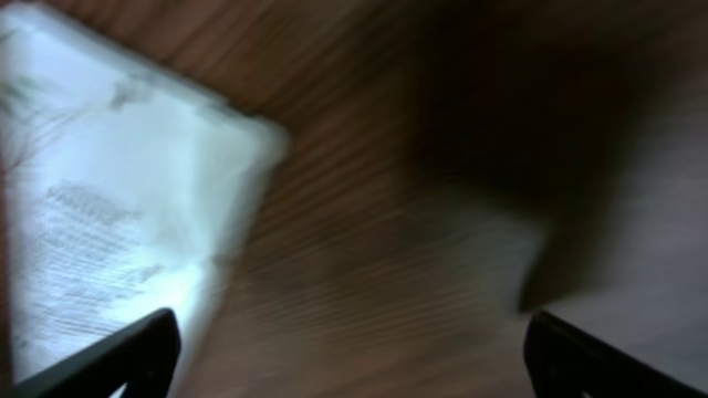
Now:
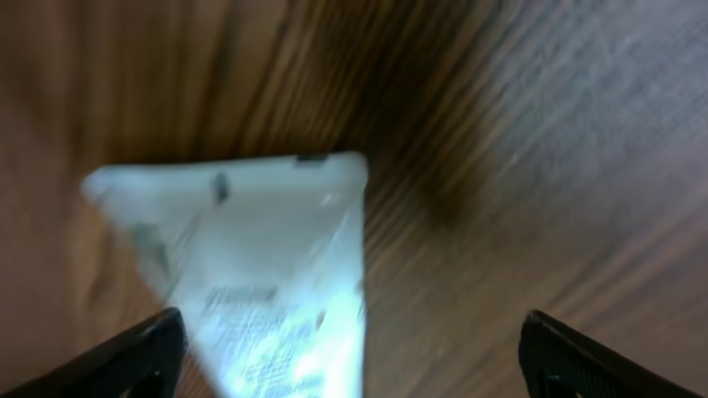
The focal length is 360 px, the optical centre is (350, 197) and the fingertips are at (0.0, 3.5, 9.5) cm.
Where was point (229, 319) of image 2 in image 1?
[62, 221]
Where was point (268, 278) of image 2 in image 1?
[127, 199]
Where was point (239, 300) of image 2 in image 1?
[82, 207]
